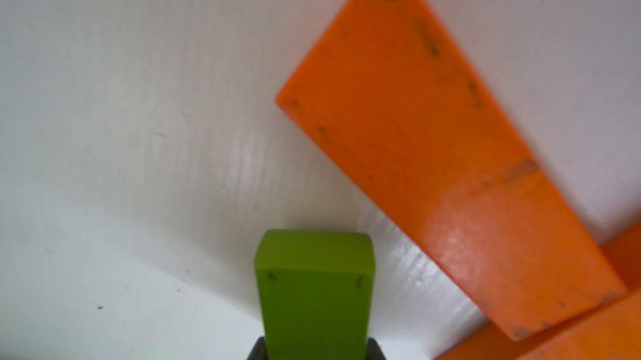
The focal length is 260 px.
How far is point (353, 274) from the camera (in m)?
0.065
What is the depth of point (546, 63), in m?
0.054
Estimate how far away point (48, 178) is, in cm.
8.1
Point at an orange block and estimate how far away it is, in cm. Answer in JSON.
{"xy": [387, 97], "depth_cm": 5.0}
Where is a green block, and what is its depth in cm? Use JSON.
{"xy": [314, 267], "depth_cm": 6.5}
